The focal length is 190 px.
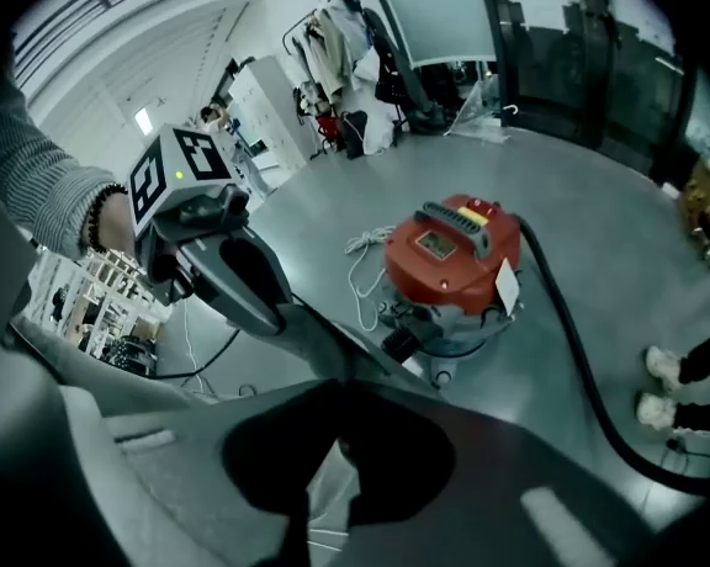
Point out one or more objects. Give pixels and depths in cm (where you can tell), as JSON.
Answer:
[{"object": "black hose", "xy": [577, 344]}, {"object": "vacuum cleaner", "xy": [454, 264], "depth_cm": 26.8}]

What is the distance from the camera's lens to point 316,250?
43.24 inches

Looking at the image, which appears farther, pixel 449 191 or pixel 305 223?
pixel 305 223

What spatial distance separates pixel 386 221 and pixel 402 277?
2.603 ft

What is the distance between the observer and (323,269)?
3.240 feet

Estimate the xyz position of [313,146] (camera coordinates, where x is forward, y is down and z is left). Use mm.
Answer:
(2359, -2036, 584)

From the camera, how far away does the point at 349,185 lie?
140.6cm

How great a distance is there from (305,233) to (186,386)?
1387 millimetres

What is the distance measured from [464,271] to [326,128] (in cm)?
245.8

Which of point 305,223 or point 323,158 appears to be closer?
point 305,223

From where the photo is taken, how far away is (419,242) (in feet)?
1.013

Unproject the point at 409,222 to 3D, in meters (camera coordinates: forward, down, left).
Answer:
(0.344, -0.117, -0.106)

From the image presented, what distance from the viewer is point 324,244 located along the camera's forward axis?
110.1 cm

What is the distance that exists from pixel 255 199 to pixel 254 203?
0.607 feet

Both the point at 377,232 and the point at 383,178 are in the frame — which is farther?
the point at 383,178

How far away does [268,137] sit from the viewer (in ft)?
7.934

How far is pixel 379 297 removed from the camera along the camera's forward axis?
0.776 m

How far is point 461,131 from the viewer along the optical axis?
1.281 metres
